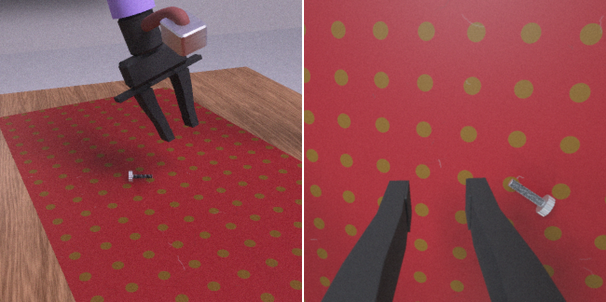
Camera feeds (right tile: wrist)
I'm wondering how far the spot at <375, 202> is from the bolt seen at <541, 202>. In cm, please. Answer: 13.1
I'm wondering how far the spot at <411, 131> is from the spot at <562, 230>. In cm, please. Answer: 12.9
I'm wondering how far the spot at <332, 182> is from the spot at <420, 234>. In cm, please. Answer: 8.7
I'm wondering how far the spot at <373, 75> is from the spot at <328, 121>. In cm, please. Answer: 5.6
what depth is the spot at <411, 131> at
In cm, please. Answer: 20.5
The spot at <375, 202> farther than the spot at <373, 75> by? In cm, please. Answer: 3.1
